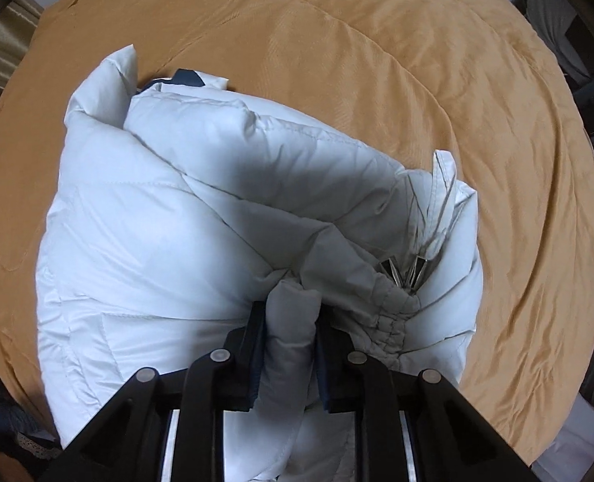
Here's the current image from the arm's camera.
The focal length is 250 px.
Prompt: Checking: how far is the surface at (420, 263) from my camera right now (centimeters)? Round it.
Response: about 14 cm

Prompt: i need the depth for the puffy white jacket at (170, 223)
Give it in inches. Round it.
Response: about 4 in

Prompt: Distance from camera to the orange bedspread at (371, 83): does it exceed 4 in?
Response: yes

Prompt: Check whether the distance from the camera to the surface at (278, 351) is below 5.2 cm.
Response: no

